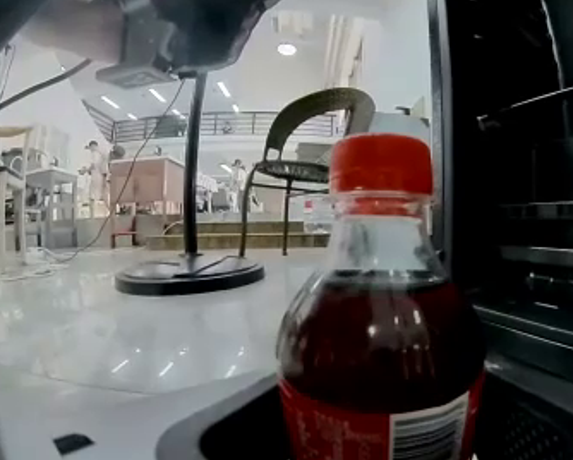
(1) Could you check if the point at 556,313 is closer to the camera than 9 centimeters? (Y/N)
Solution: N
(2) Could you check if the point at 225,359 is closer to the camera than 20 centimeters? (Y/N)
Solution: N
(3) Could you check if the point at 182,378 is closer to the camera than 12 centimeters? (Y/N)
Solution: N
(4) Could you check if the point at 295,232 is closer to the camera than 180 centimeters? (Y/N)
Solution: N
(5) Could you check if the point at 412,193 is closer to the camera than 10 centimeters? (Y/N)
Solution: Y
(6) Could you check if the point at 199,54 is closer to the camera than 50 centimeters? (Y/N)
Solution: Y
